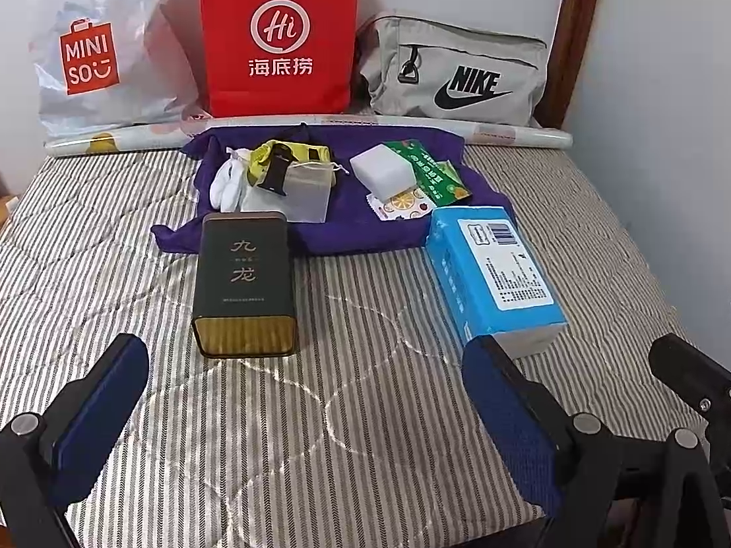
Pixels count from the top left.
**Looking at the picture, what's the actual width of the dark tea tin? Tell me briefly.**
Close to 7.9 cm.

**Camera distance of the striped table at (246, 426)? Tell me briefly.**
Maybe 28.6 cm.

**Could you figure out which of the white Miniso bag at (101, 31) and the red paper bag at (280, 25) is farther away? Tell me briefly.**
The red paper bag, it's more distant.

**depth of the white sponge block
Tell me briefly.**
It's about 45.8 cm away.

**Is the paper roll nearer to the camera than the green packet, or the other way round? Tell me briefly.**
The nearer one is the green packet.

